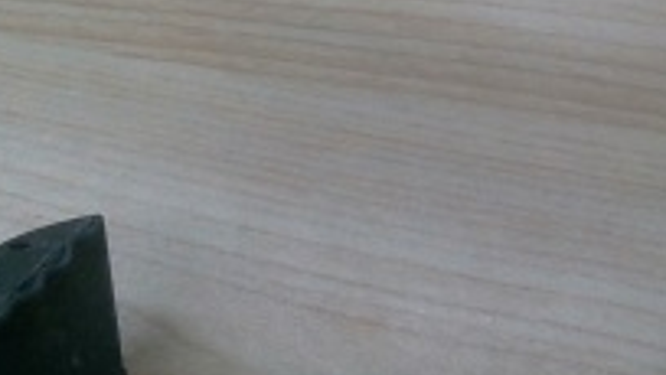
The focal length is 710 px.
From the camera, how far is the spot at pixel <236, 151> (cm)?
About 11.5 cm from the camera.
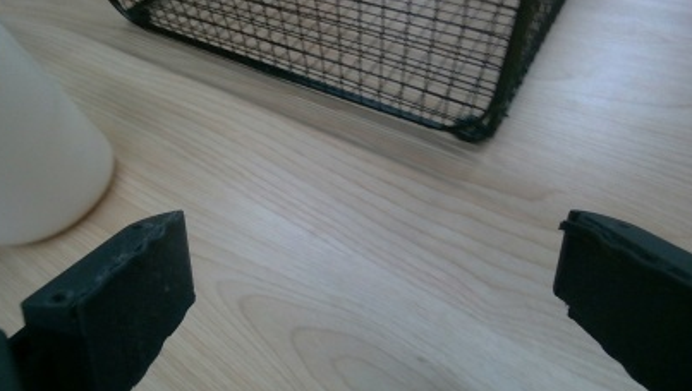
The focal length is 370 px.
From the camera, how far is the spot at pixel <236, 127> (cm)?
About 23.8 cm from the camera.
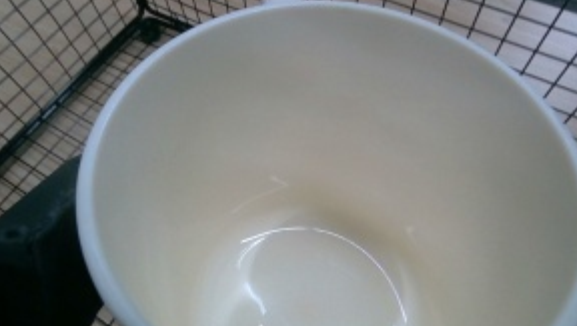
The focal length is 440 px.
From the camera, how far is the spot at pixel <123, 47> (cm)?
About 28.6 cm from the camera.
